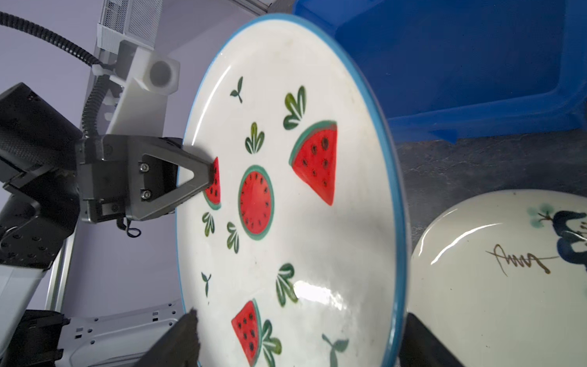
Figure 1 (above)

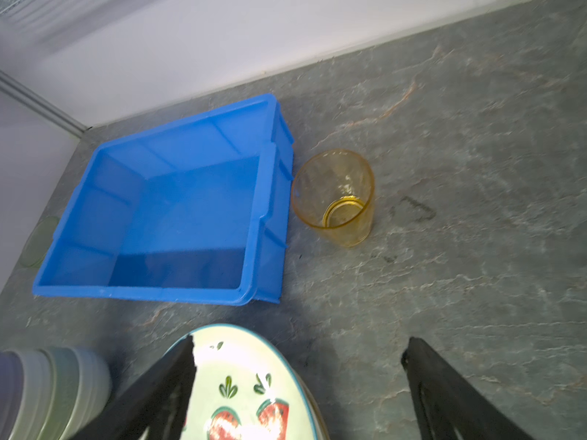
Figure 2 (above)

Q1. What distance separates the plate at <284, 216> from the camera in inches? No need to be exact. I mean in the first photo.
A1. It's 5 inches away.

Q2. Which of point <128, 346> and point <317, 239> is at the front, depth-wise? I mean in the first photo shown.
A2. That's point <317, 239>.

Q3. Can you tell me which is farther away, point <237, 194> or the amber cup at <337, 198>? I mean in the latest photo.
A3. Point <237, 194> sits farther back.

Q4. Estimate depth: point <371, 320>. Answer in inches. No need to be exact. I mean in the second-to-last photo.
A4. Maybe 3 inches.

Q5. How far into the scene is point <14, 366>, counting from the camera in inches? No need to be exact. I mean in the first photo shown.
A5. Maybe 14 inches.

